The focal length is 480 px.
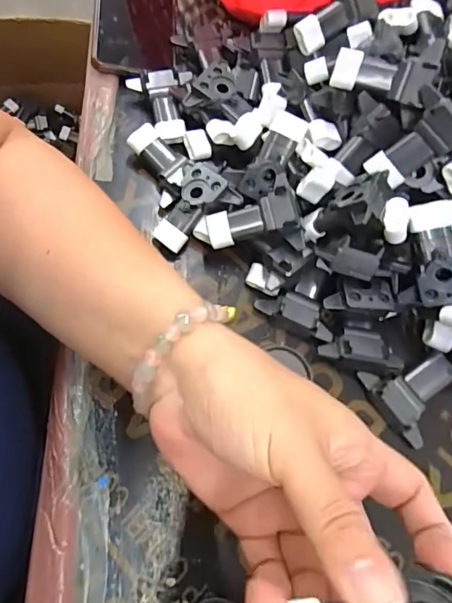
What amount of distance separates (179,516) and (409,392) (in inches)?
6.91

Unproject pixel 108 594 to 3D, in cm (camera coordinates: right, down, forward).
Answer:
(-7.6, 17.1, 31.4)

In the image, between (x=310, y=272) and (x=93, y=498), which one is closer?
(x=93, y=498)

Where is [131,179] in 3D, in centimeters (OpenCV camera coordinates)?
(-8.3, -10.6, 38.4)

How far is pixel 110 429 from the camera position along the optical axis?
33.7 cm

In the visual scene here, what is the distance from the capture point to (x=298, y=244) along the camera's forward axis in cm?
33.9

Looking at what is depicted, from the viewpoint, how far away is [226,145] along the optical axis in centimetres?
37.8

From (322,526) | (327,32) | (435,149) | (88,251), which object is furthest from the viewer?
(327,32)

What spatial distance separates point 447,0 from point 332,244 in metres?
0.207

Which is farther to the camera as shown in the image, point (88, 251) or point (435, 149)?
point (435, 149)

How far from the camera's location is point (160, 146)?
372 millimetres

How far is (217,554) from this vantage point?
1.078ft

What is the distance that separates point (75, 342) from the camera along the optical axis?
277mm

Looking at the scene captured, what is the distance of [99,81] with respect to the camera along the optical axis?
1.285ft

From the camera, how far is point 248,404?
0.684 ft

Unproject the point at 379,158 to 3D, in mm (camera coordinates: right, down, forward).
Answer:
(103, -104, 338)

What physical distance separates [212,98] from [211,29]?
0.317 feet

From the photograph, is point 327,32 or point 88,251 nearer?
point 88,251

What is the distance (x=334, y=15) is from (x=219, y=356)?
0.290 m

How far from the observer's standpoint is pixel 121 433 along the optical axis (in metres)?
0.337

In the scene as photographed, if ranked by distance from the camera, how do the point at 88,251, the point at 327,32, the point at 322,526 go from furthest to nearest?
the point at 327,32, the point at 88,251, the point at 322,526

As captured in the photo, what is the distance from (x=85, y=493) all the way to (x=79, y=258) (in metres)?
0.157

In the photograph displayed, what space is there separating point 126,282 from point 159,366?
0.160 feet
